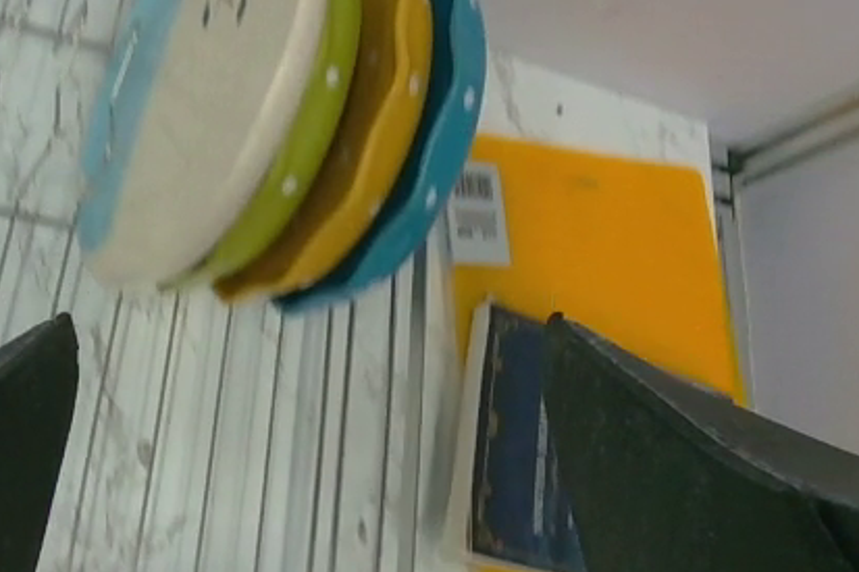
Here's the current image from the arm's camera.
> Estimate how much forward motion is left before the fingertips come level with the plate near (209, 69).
Approx. 18.8cm
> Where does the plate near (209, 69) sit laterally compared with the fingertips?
Left: 4.2cm
